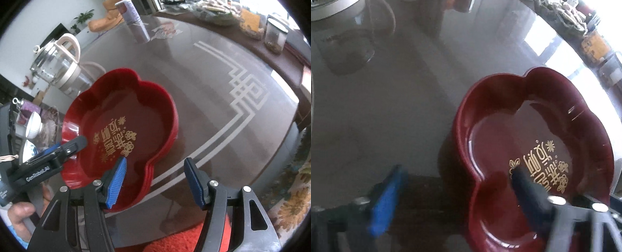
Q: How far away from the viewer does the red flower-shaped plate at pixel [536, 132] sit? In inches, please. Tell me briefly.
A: From the lens, the red flower-shaped plate at pixel [536, 132] is about 6.0in away.
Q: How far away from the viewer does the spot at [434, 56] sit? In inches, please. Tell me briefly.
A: From the lens, the spot at [434, 56] is about 7.3in away.
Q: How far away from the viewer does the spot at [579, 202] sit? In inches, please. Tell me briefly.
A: From the lens, the spot at [579, 202] is about 4.4in away.
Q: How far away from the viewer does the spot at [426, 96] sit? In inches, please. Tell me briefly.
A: From the lens, the spot at [426, 96] is about 6.4in away.
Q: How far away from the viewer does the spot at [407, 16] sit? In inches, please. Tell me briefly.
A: From the lens, the spot at [407, 16] is about 8.1in away.
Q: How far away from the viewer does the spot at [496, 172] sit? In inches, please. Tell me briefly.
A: From the lens, the spot at [496, 172] is about 5.0in away.
